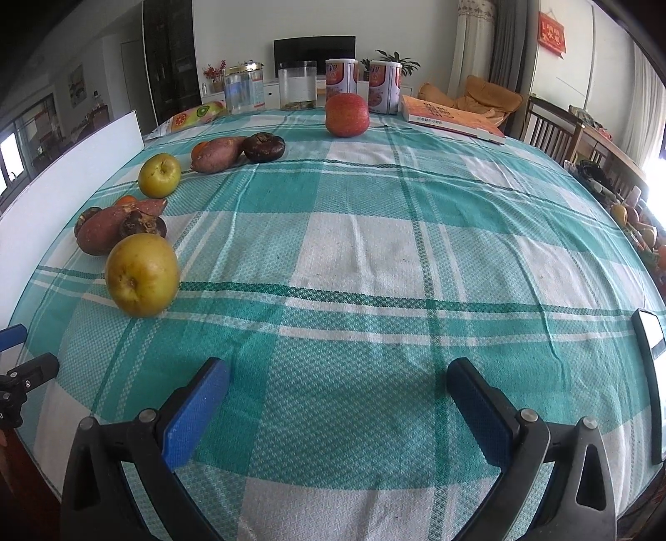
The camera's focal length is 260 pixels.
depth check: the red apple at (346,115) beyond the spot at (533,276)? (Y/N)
Y
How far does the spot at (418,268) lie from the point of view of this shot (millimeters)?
That's 152 mm.
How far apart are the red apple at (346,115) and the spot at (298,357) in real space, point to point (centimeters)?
Just about 29.8 cm.
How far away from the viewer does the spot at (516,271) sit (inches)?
The camera is 6.0 in from the spot at (516,271).
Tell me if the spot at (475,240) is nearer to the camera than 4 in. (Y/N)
N
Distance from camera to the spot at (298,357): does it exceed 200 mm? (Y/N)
N
